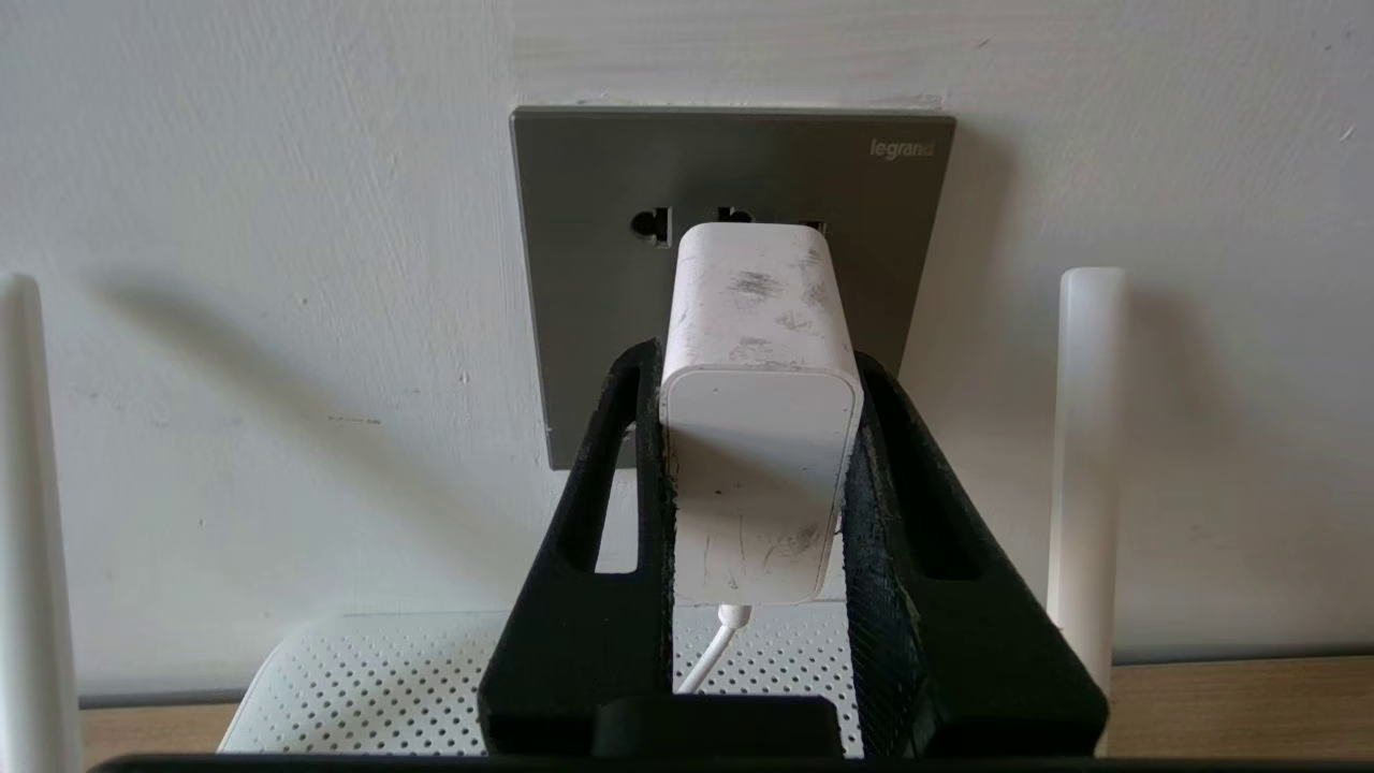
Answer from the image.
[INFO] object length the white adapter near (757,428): 71 mm
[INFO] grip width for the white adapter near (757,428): 29 mm
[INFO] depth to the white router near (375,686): 193 mm
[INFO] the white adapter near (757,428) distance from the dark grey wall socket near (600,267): 65 mm
